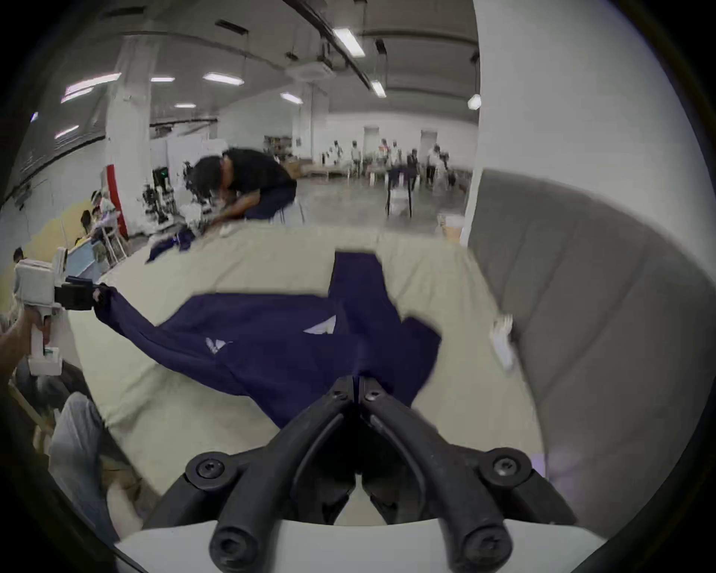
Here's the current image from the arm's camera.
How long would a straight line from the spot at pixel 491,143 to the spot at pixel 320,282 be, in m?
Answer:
1.05 metres.
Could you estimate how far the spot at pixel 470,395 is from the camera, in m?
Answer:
0.32 metres.
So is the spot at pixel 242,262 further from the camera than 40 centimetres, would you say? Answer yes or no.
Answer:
Yes.
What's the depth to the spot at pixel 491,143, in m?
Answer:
0.75 metres.
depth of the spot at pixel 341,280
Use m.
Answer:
0.60 metres.
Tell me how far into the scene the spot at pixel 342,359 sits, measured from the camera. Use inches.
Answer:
13 inches.
